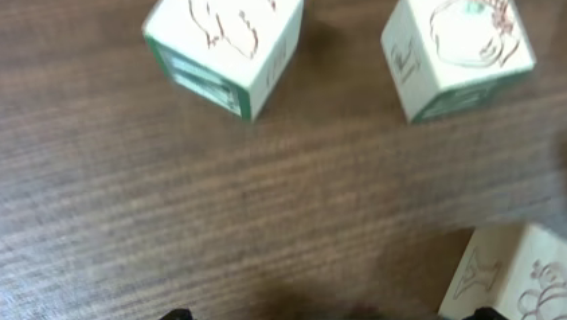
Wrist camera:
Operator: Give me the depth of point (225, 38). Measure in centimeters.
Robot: about 11.1 centimeters
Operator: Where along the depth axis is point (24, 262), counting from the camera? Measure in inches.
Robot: about 5.1 inches
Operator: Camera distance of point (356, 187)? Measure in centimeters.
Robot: about 13.5 centimeters
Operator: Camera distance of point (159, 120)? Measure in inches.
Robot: about 5.4 inches
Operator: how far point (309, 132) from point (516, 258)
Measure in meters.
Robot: about 0.070 meters
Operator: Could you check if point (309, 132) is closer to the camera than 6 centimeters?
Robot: nope
